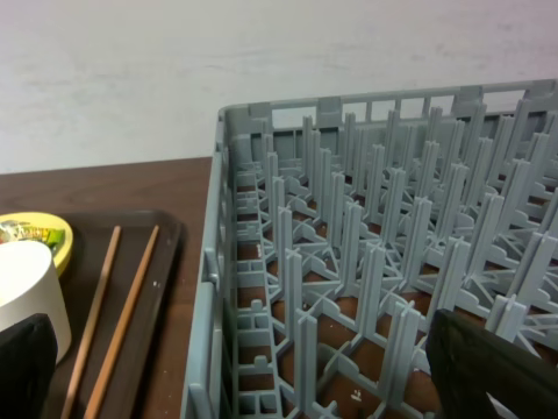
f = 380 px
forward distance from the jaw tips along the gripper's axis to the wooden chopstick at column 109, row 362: 13.6 centimeters.
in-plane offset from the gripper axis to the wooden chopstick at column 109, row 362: Left by 9.4 centimeters / down by 15.2 centimeters.
